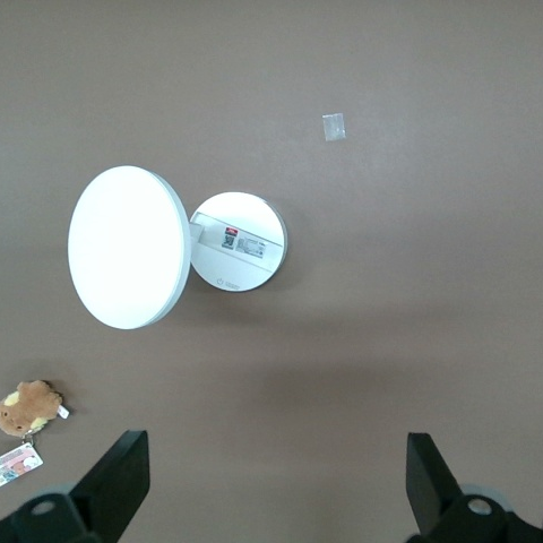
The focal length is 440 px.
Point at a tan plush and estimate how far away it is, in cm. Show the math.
Pixel: (23, 413)
Endpoints: (3, 430), (51, 388)
Apparent size = sqrt((51 - 3)**2 + (430 - 388)**2) = 64 px
Real size ~ 7.8 cm
Distance from the camera = focal length * real size / apparent size = 440 * 7.8 / 64 = 53.6 cm
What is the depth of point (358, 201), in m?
0.532
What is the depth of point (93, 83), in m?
0.532
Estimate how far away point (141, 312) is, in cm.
30.4
